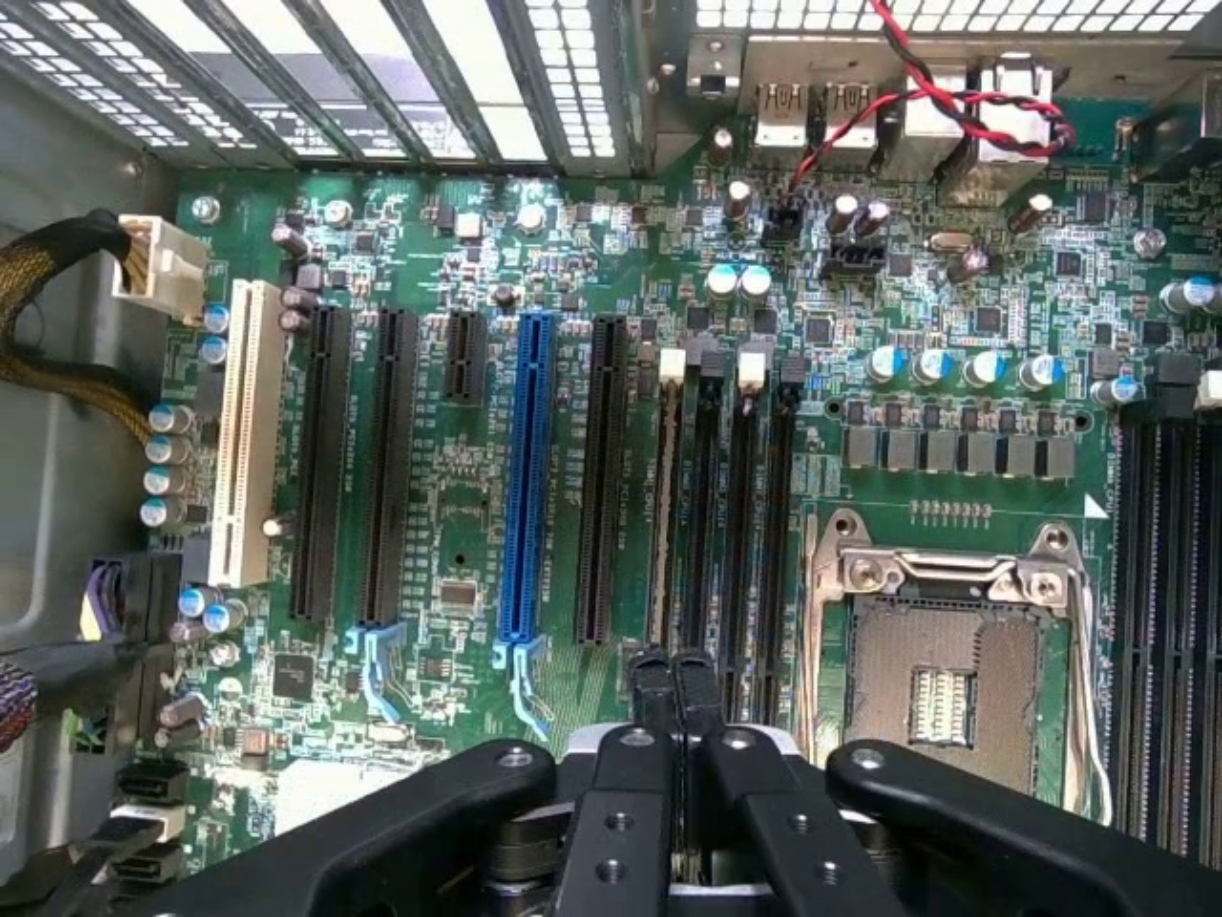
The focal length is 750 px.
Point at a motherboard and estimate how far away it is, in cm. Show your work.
Location: (524, 430)
Endpoints: (145, 514), (1117, 460)
Size in the image = sqrt((1117 - 145)**2 + (514 - 460)**2) = 973 px
Real size ~ 27.1 cm
Depth = focal length * real size / size in the image = 750 * 27.1 / 973 = 20.9 cm
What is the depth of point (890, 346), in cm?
19.9
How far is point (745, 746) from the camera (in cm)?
11.4
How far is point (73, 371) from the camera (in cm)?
19.2
